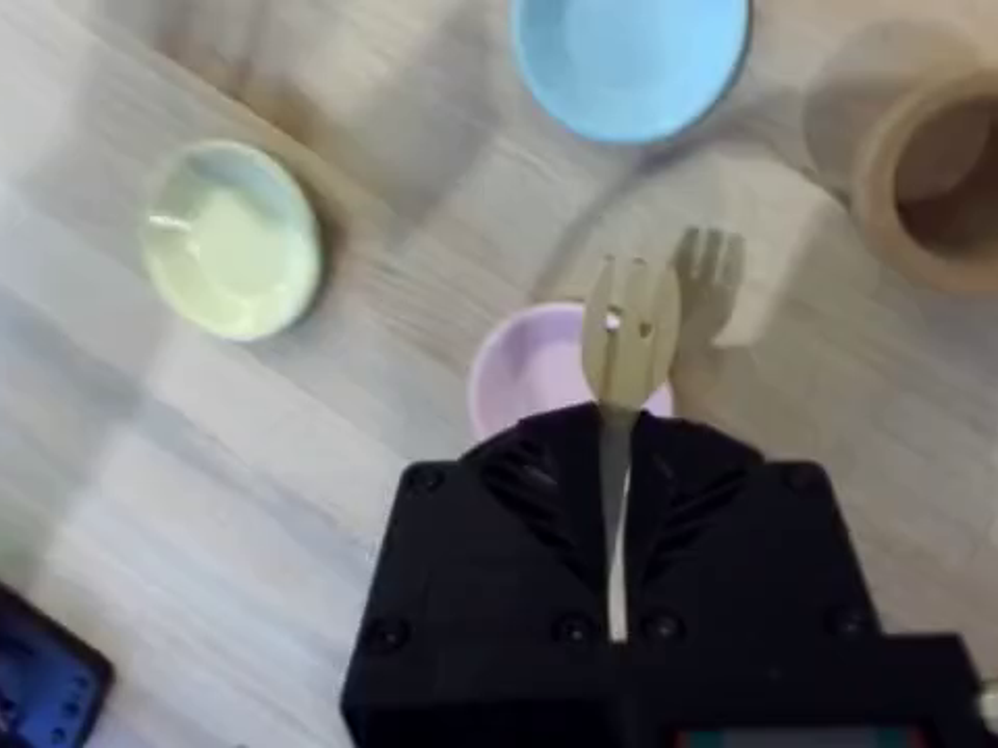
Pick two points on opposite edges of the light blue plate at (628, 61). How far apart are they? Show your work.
Physical span: about 7.3 cm
Edge pixels: (522, 71), (734, 71)
Span in pixels = 734 - 522 = 212 px
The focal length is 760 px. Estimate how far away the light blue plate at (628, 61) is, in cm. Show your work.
Depth = focal length * physical span / span in pixels = 760 * 7.3 / 212 = 26.2 cm
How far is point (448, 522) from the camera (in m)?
0.137
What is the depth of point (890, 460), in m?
0.274
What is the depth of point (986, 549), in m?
0.273
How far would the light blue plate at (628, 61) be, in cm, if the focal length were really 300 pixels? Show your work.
Depth = focal length * physical span / span in pixels = 300 * 7.3 / 212 = 10.3 cm
